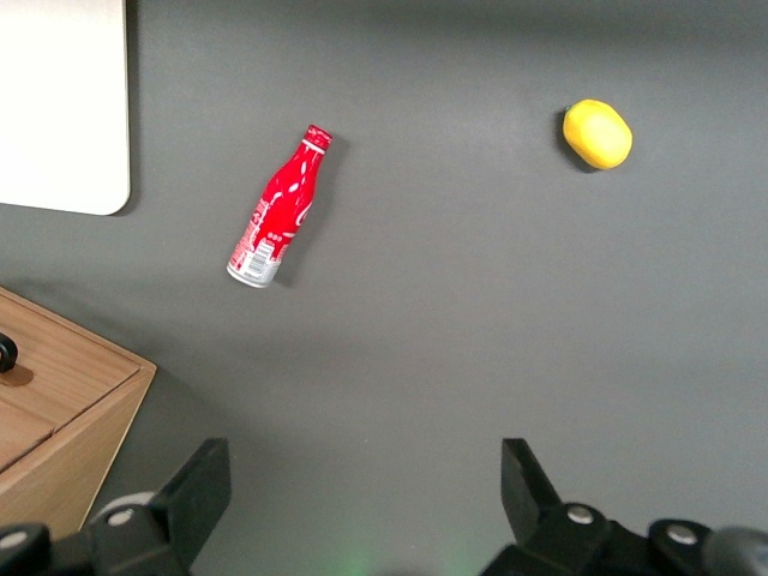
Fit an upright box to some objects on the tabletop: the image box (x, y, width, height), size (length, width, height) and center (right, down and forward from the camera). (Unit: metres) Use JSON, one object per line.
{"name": "yellow lemon", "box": [563, 100, 69, 69], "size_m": [0.078, 0.056, 0.040], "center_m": [0.228, -0.168, 0.500]}
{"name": "red bottle", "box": [227, 125, 105, 163], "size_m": [0.183, 0.050, 0.052], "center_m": [-0.109, -0.090, 0.517]}

